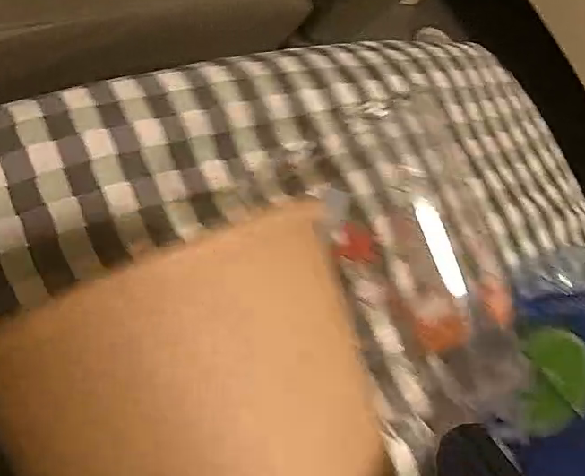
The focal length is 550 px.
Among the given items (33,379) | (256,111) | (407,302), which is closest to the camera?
(33,379)

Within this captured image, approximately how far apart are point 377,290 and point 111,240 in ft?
0.270

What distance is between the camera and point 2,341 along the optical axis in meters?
0.075

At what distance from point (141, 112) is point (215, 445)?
0.137 m

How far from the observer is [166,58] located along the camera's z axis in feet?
1.908

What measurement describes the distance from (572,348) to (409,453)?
0.233 ft

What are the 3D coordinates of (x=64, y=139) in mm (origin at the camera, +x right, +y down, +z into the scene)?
(-73, -33, 165)

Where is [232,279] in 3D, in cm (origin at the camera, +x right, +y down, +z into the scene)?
(-0.9, 0.6, 8.1)

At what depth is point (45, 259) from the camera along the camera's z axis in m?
0.150

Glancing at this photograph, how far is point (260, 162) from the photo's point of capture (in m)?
0.202

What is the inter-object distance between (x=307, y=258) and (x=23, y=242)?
97 millimetres

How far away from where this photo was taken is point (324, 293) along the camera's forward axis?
0.318 ft

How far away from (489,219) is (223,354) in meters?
0.214

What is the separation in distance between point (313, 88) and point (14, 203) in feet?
0.434

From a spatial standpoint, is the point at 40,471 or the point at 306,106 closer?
the point at 40,471

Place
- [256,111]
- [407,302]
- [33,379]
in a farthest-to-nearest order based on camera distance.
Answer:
[256,111] > [407,302] > [33,379]

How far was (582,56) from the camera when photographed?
3.479 ft

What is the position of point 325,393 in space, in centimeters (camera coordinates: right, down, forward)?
(0.6, 2.6, 8.9)

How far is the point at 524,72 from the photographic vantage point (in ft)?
4.639

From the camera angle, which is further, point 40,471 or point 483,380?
point 483,380

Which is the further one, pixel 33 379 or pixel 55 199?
pixel 55 199

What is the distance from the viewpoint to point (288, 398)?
83 millimetres

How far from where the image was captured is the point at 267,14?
1.942 ft
